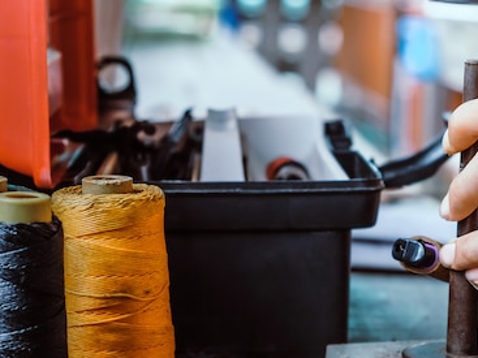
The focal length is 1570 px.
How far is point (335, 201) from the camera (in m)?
0.878
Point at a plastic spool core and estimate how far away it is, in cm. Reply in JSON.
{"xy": [22, 207], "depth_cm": 71.8}
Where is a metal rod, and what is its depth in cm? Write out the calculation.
Location: (459, 281)
Edge pixels: (461, 354), (474, 60)
Size in the image = √((474 - 461)² + (354 - 60)²) = 294 px
Physical size ≈ 15.5 cm
Depth = focal length × physical size / size in the image = 1570 × 15.5 / 294 = 82.8 cm
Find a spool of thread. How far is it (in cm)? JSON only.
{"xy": [24, 322], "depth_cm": 72.9}
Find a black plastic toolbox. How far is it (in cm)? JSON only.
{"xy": [266, 259], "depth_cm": 88.5}
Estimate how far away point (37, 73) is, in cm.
86.2
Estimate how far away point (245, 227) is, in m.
0.873
